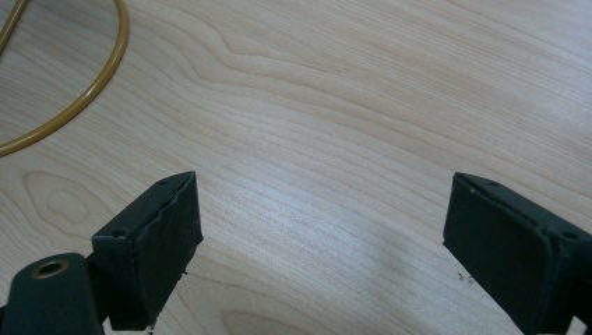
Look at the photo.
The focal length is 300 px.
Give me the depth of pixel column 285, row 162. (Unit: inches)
The camera is 6.0 in from pixel column 285, row 162.
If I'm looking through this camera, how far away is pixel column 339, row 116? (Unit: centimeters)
About 16.1 cm.
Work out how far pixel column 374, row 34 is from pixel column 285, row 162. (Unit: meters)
~0.100 m
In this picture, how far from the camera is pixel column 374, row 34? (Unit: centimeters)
About 18.3 cm.
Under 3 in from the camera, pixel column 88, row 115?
No
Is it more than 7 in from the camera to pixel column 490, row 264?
No
